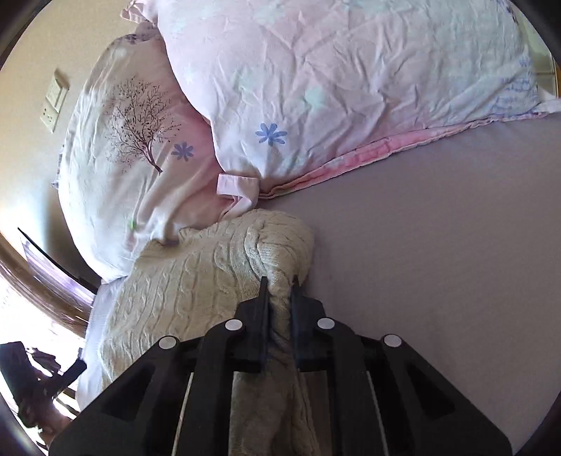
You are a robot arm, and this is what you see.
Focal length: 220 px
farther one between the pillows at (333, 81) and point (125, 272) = point (125, 272)
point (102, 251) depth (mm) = 305
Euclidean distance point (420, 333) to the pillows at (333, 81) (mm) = 172
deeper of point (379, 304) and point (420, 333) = point (379, 304)
